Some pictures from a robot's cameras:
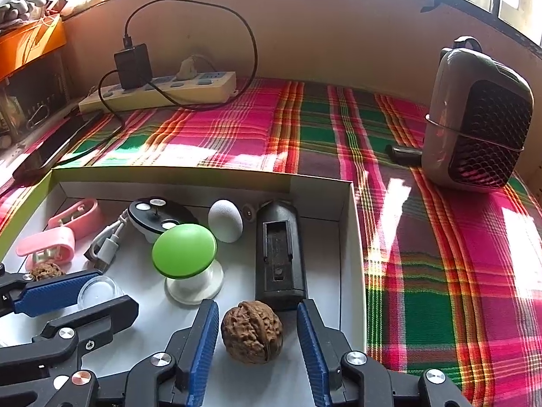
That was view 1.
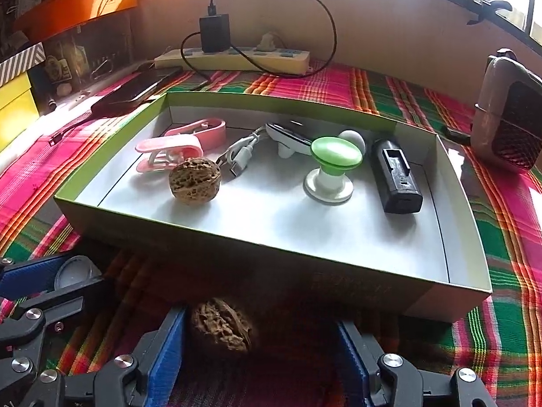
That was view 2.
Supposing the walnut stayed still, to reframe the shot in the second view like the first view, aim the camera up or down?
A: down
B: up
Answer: B: up
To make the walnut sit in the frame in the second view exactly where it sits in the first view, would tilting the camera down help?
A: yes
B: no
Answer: B: no
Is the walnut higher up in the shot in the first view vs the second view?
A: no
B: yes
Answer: A: no
